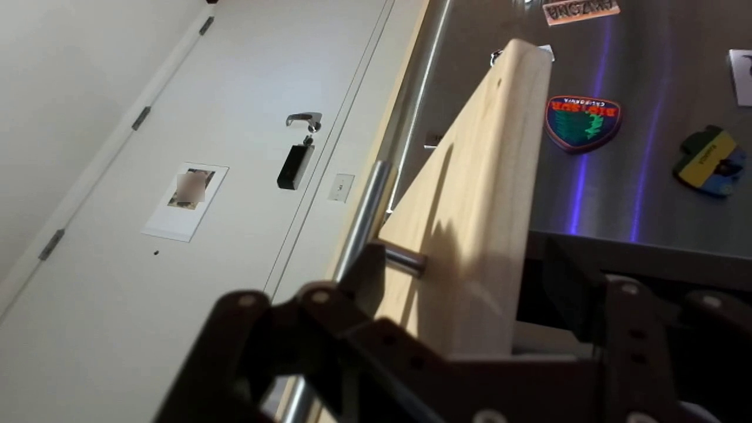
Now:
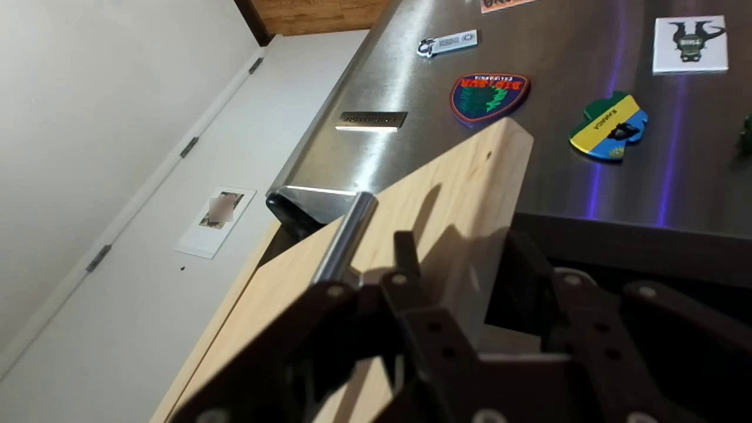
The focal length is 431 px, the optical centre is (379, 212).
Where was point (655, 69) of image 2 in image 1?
[740, 104]
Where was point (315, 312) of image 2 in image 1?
on the gripper
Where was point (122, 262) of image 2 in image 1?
[82, 248]
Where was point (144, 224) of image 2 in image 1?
[100, 205]
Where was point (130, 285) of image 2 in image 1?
[96, 273]
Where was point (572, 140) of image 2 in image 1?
[681, 173]
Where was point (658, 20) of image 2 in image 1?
[731, 51]
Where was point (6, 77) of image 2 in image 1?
out of view
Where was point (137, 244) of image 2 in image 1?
[96, 227]
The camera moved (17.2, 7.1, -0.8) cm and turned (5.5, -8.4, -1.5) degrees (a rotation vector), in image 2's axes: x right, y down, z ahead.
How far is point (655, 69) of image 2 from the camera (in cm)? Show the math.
In image 1: (740, 104)
Lens distortion: small
Corrected for the turn = (740, 104) rotated by (-5.5, 8.4, 1.5) degrees = (857, 146)
Parallax in x = 857 - 655 = 202 px
Pixels from centre = 857 - 379 = 478 px
Depth = (focal length * move right - pixels from centre * move ahead) / parallax = (431 * 17.2 - 478 * (-0.8)) / 202 = (7413.2 - (-382.4)) / 202 = 7795.6 / 202 = 38.6 cm
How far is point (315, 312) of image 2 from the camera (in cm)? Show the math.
In image 1: it moves with the camera, so can't triangulate
Depth: about 10.9 cm
